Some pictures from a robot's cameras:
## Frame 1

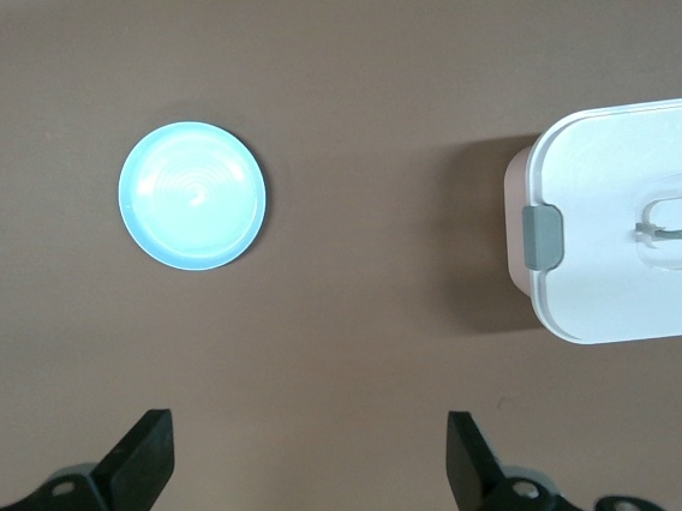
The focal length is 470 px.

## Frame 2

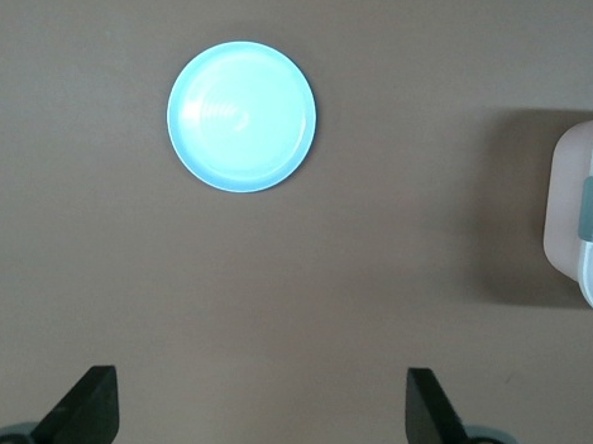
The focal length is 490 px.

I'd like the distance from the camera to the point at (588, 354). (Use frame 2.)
66.6 centimeters

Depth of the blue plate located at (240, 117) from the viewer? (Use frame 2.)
61.5 centimeters

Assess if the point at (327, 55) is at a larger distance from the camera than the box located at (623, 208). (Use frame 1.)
yes

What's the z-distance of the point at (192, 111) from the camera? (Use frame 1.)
58.5 centimeters

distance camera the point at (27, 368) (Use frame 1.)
62.9 centimeters

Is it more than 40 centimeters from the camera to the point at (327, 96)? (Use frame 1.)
yes

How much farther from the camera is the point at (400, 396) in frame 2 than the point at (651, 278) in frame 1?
20.7 centimeters

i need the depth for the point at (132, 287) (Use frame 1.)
61.5 centimeters

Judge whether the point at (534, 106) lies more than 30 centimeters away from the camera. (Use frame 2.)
yes

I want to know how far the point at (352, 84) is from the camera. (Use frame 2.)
61.6 centimeters

